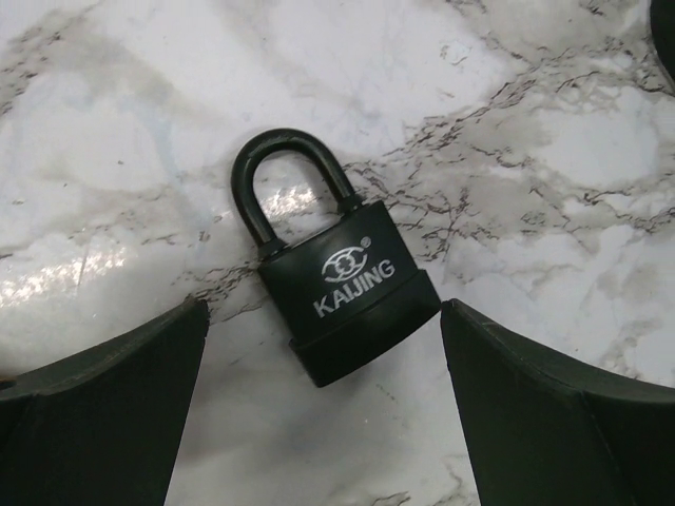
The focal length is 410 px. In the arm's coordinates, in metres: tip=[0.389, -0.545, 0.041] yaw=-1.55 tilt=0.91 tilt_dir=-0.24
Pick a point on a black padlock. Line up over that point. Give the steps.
Black padlock: at (350, 292)
Going straight down, the gripper lands at: (322, 310)
Gap right in the image: about 0.008 m
Gap up in the image: about 0.007 m
Image right, in the arm's axes = (cos(yaw), sin(yaw)) = (cos(-1.55), sin(-1.55)) = (0.021, -1.000)
Image up, in the arm's axes = (-sin(yaw), cos(yaw)) = (1.000, 0.021)
Move = gap right * image right + gap up * image up = 0.008 * (0.021, -1.000) + 0.007 * (1.000, 0.021) = (0.007, -0.008) m
New position = tip + move = (0.389, -0.545) + (0.007, -0.008) = (0.396, -0.553) m
Length of the move = sqrt(0.007^2 + (-0.008)^2) = 0.011 m
Lined up before the move (within 0.02 m)? 0.011 < 0.02, so yes
